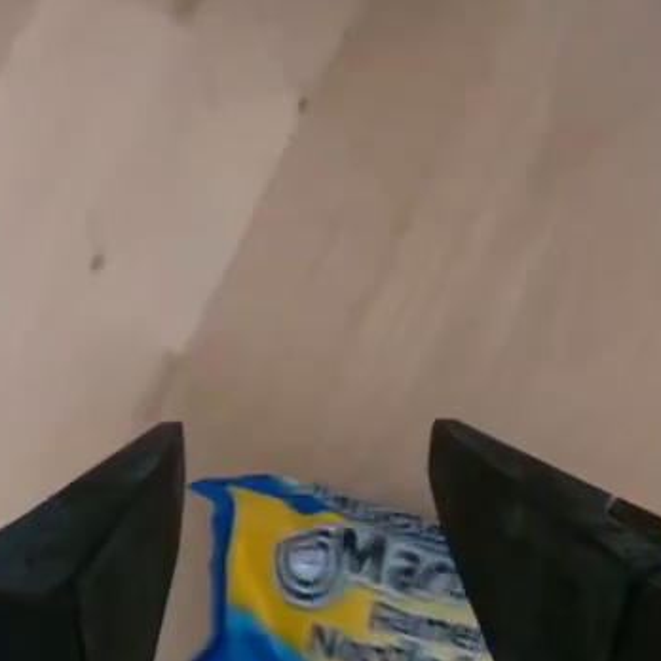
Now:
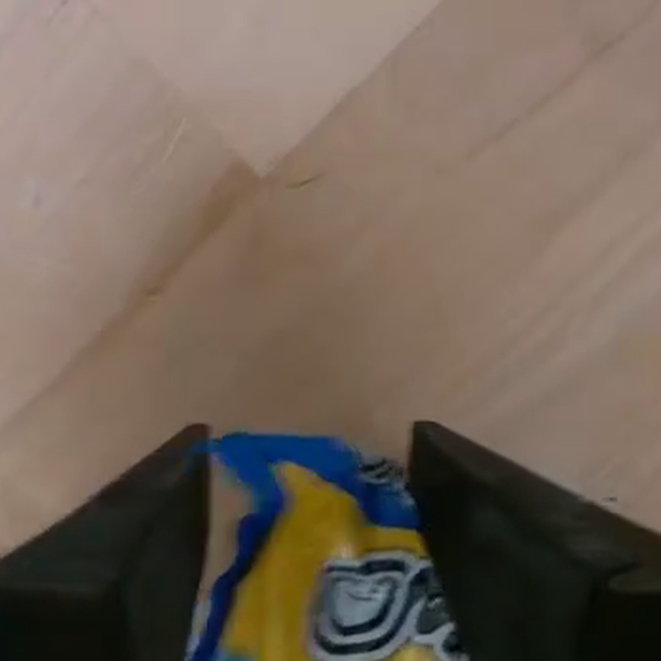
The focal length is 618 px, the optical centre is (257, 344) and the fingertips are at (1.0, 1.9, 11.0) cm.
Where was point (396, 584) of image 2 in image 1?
[327, 546]
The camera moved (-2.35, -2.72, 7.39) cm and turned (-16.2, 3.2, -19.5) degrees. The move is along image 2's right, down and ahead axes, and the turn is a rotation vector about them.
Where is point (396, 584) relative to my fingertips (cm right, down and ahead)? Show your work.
Same point in image 1: (327, 546)
Lens distortion: small
Corrected for the turn = (327, 546) rotated by (16.2, -3.2, 19.5) degrees = (251, 373)
Parallax in y = 373 − 584 = -211 px
Pixels from centre = 373 − 344 = 29 px
Depth = (focal length × move down − pixels from centre × move ahead) ÷ parallax = (618 × (-2.72) − 29 × 7.39) ÷ (-211) = (-1680.96 − 214.31) ÷ (-211) = -1895.27 ÷ (-211) = 9.0 cm
Right of the camera = (x − centre x) × depth ÷ focal length = (396 − 257) × 9.0 ÷ 618 = 2.0 cm
Down from the camera = (y − centre y) × depth ÷ focal length = (584 − 344) × 9.0 ÷ 618 = 3.5 cm
Offset = (right, down, depth) − fingertips = (2.0, 3.5, 9.0) − (1.0, 1.9, 11.0) = (1.0, 1.6, -2.0) cm
Is that point where the fingertips would close? yes
